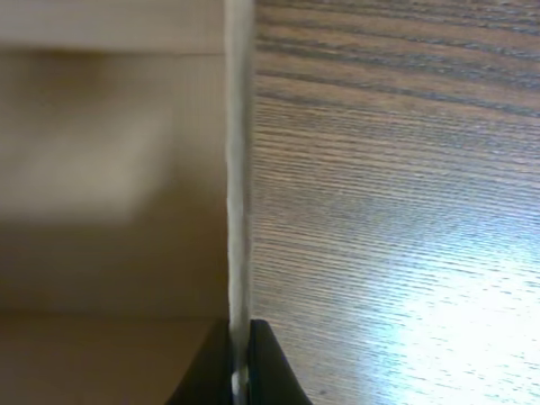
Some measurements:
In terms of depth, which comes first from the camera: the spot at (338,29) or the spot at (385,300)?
the spot at (338,29)
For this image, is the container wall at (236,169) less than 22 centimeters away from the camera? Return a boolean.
true
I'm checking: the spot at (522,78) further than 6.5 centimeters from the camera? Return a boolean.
true
